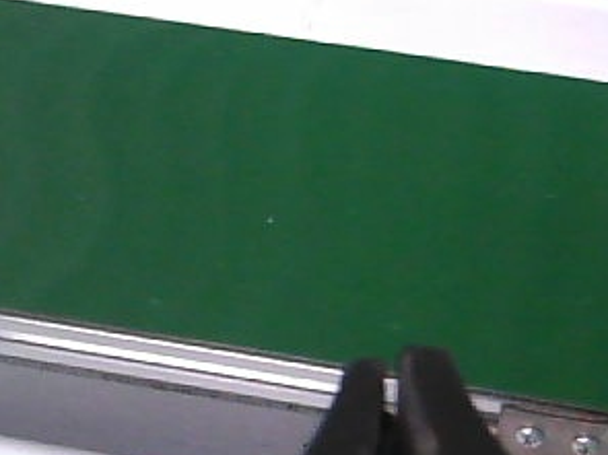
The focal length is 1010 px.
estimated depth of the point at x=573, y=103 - 37 cm
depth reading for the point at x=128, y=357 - 31 cm
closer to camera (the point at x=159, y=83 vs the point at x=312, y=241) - the point at x=312, y=241
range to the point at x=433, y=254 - 32 cm
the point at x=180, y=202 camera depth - 34 cm
